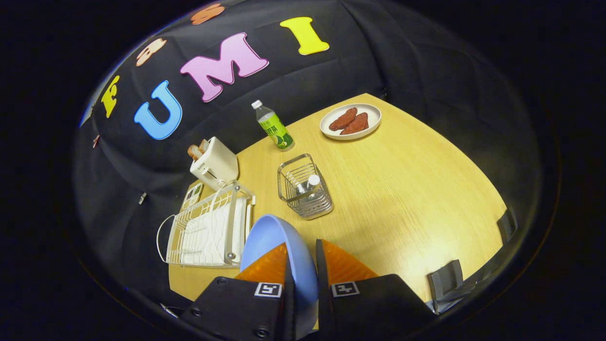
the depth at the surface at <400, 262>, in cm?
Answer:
Approximately 15.8 centimeters
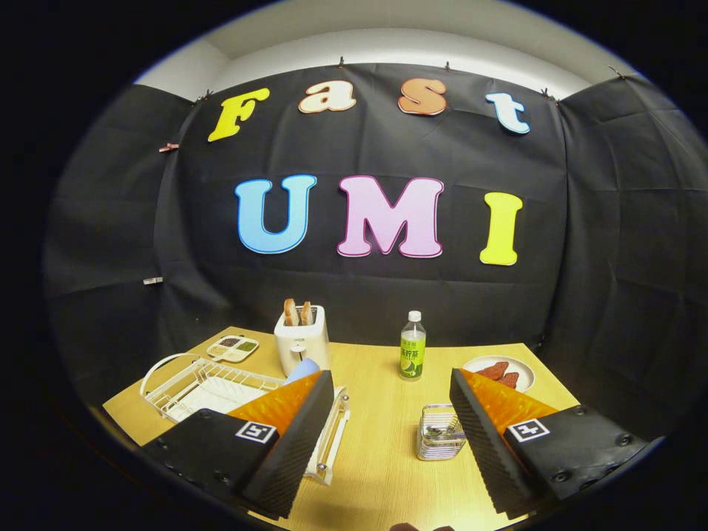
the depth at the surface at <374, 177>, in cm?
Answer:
Approximately 75.8 centimeters
